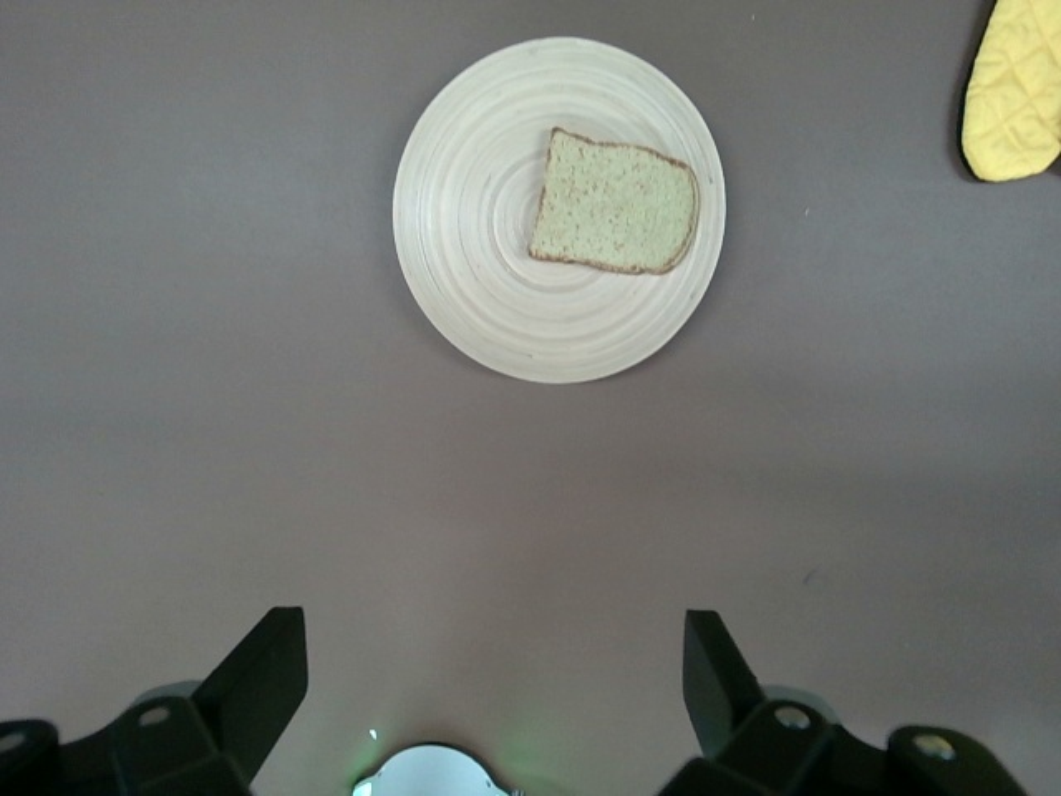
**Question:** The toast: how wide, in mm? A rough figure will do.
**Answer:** Roughly 143 millimetres.

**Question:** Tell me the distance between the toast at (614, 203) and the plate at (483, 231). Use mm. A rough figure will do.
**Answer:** Roughly 126 millimetres.

